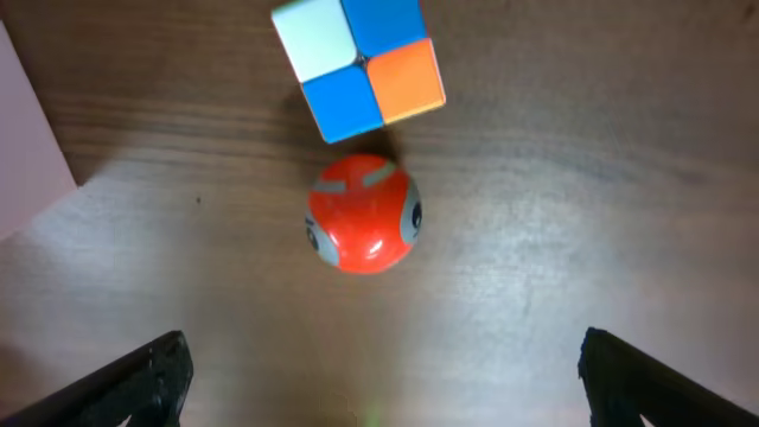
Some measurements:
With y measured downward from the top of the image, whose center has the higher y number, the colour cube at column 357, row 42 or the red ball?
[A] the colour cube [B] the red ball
[B] the red ball
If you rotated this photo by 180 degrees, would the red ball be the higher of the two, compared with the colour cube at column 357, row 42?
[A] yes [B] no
[A] yes
